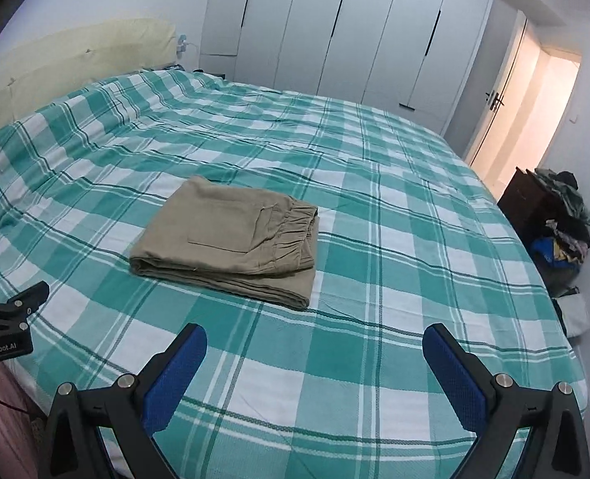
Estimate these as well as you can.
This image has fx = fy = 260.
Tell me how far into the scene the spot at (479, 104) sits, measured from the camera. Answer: 166.0 centimeters
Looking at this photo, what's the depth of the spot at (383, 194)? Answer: 62.3 centimeters
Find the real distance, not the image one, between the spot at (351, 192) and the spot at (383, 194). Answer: 9.2 centimeters
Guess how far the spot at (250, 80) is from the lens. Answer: 196.9 centimeters
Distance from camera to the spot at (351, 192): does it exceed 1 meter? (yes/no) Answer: no
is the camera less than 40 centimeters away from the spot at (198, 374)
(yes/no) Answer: yes
